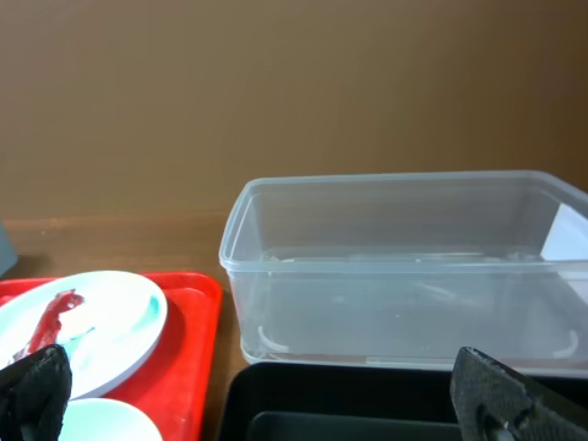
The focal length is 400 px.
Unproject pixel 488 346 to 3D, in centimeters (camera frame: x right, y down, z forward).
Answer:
(14.9, 9.7, 31.8)

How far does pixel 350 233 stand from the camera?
18.16 inches

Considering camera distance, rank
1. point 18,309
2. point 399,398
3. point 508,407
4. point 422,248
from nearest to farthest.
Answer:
point 508,407 < point 399,398 < point 18,309 < point 422,248

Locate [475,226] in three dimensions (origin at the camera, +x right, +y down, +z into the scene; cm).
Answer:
(19.7, 0.6, 45.0)

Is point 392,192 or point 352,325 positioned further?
point 392,192

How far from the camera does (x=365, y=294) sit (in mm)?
295

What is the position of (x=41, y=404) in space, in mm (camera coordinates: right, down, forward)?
(-53, 38, 78)

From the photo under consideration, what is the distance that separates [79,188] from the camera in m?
0.610

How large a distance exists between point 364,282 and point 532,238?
0.249m

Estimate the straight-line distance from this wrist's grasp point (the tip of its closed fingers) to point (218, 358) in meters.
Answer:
0.273

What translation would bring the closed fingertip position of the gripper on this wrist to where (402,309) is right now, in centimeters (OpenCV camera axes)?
(8.8, 3.2, 20.9)

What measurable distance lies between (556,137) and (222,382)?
557 millimetres

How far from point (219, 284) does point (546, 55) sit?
1.652ft

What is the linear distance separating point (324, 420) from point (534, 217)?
30.3cm

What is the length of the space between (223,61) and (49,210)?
1.251ft

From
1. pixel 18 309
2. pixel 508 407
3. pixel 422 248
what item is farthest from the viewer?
pixel 422 248

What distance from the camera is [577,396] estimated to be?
0.272m

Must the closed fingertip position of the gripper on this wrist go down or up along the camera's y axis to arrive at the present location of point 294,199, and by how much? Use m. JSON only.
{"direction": "up", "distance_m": 0.058}

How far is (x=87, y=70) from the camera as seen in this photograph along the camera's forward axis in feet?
1.741

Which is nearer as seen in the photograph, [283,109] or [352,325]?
[352,325]

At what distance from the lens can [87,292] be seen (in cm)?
41.2

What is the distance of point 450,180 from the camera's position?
42.8 cm

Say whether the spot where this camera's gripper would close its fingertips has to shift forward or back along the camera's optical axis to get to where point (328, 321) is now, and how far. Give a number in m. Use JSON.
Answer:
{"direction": "forward", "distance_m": 0.223}

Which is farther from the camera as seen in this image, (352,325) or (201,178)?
(201,178)

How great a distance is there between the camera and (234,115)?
1.847 ft

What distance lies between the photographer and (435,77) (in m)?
0.543

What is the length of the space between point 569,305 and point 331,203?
0.226 meters
